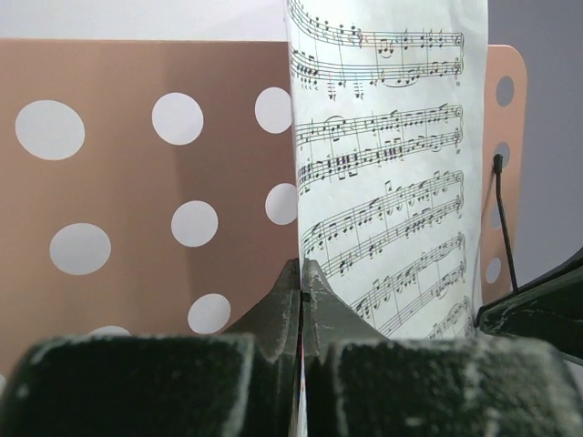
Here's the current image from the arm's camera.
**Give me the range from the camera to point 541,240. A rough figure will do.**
Approx. 561 mm

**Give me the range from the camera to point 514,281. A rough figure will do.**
Approx. 301 mm

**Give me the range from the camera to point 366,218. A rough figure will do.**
Approx. 173 mm

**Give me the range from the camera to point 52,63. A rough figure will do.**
Approx. 134 mm

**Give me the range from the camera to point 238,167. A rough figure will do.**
Approx. 174 mm

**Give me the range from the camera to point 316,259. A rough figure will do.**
Approx. 152 mm

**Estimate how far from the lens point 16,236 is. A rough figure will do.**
Approx. 139 mm

